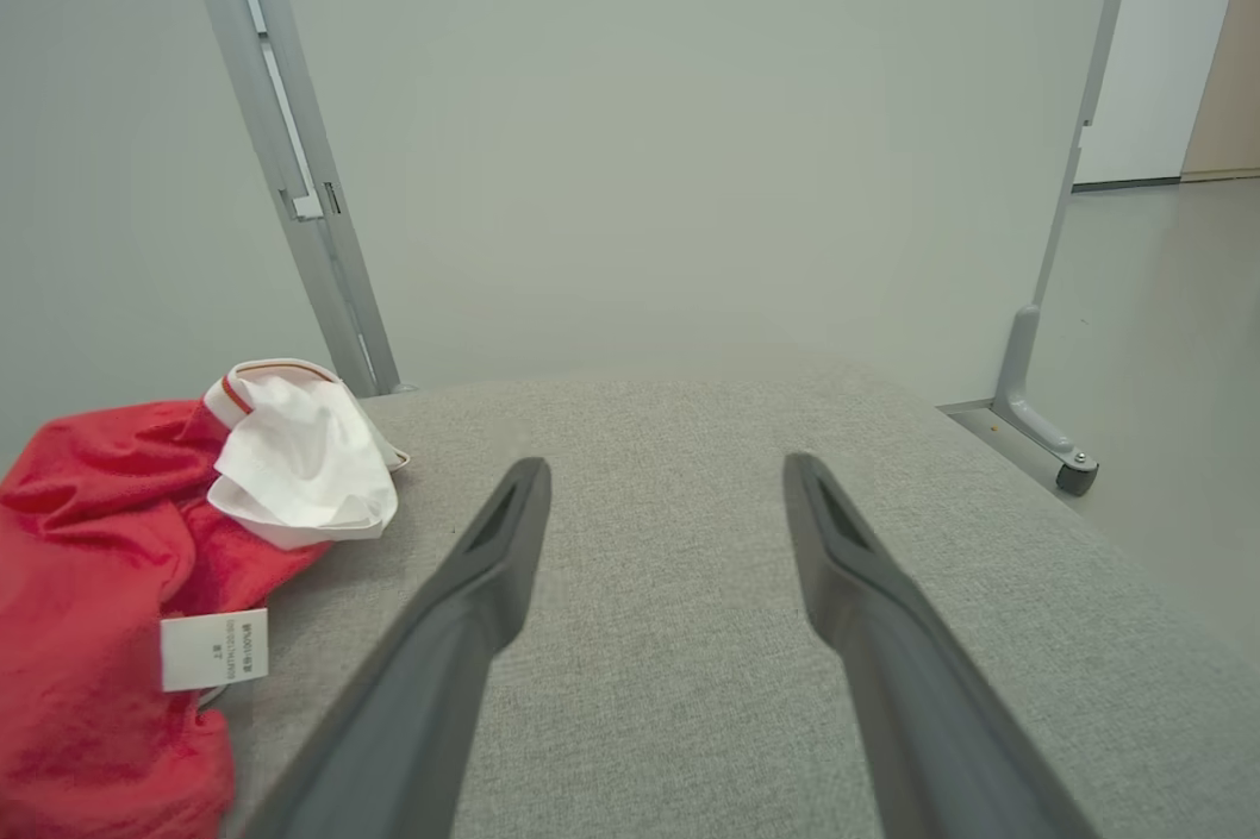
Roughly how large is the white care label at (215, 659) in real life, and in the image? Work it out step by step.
Actual size ≈ 2.6 cm
Edge pixels: (210, 614), (218, 685)
Size in the image = √((218 - 210)² + (685 - 614)²) = 71 px
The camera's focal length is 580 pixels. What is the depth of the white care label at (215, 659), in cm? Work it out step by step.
Depth = focal length × actual size / size in the image = 580 × 2.6 / 71 = 21.2 cm
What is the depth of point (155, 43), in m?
0.566
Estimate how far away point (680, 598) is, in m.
0.265
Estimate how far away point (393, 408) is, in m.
0.459
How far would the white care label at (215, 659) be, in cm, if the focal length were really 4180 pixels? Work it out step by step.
Depth = focal length × actual size / size in the image = 4180 × 2.6 / 71 = 153.1 cm
